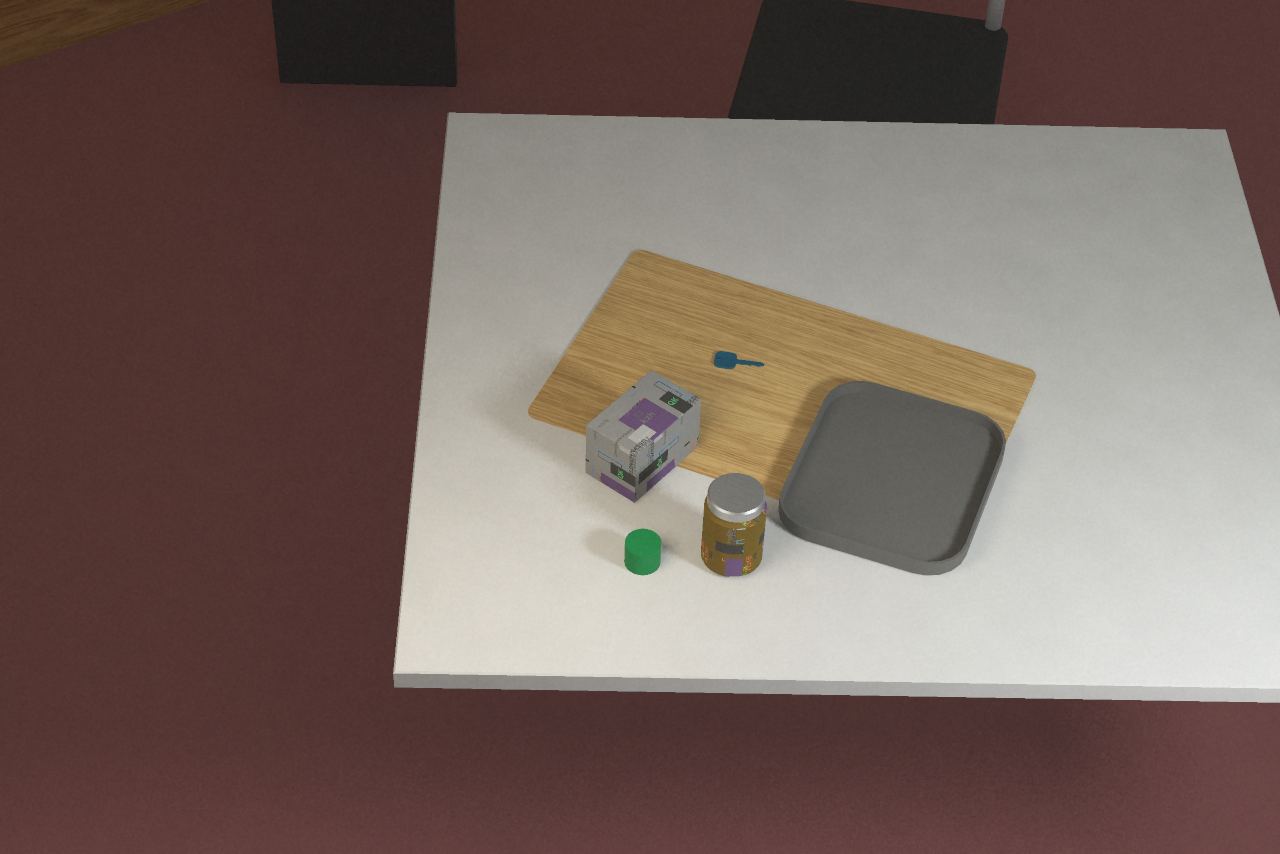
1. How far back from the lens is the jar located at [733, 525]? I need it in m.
~2.42 meters
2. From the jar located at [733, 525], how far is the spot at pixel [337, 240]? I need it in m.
~2.02 meters
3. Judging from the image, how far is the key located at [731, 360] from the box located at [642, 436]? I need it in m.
~0.24 meters
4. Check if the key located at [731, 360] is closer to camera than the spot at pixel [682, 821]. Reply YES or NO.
YES
